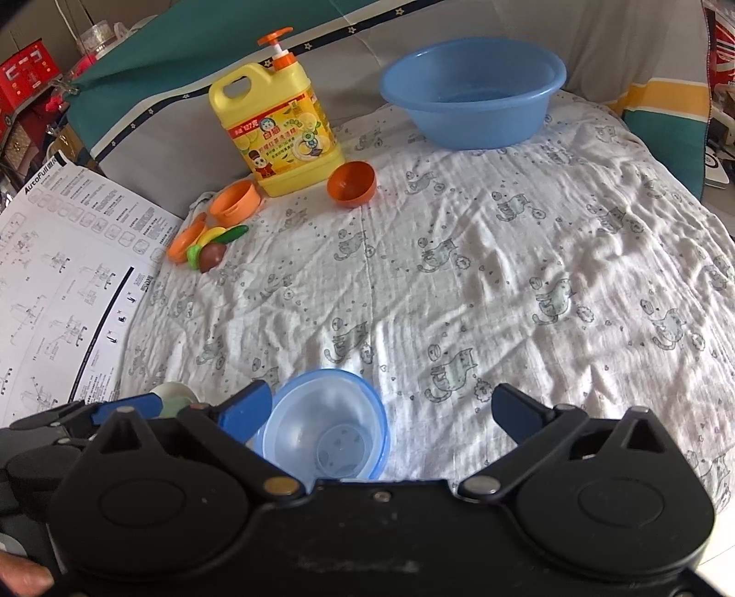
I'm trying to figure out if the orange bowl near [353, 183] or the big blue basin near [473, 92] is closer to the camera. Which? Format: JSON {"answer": "orange bowl"}
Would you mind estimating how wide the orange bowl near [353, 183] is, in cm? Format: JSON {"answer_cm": 7}
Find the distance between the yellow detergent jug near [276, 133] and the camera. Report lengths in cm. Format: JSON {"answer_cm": 45}
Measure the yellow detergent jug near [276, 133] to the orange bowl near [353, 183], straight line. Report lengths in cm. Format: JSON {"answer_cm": 15}
